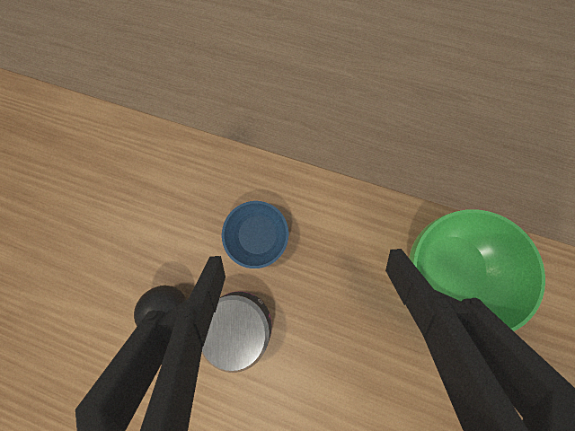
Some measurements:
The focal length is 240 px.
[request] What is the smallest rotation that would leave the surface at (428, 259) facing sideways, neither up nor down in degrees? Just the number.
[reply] 90
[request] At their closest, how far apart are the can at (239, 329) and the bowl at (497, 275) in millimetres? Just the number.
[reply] 170
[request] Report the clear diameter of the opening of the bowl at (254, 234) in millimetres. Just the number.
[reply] 78
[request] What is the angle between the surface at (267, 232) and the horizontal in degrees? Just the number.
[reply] 0
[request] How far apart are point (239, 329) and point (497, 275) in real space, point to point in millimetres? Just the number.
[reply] 314
